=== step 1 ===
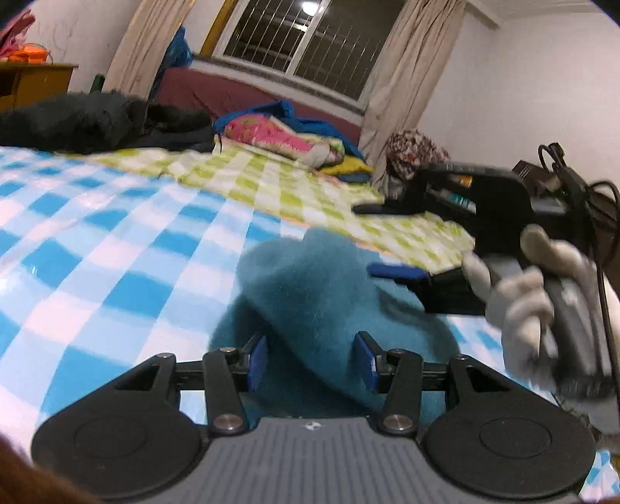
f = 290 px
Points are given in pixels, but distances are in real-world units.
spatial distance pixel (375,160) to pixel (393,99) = 1.6 feet
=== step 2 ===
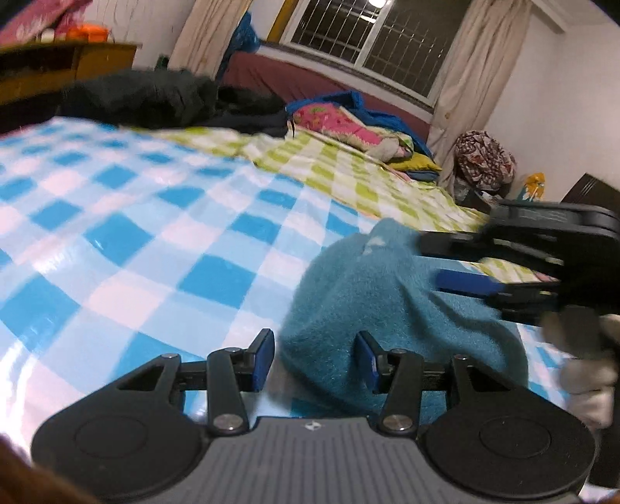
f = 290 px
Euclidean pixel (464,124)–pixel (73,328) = 7.4 feet
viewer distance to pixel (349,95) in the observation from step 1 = 6.7 feet
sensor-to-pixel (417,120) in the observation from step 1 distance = 6.7 feet
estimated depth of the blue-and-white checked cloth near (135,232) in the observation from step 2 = 0.8 feet
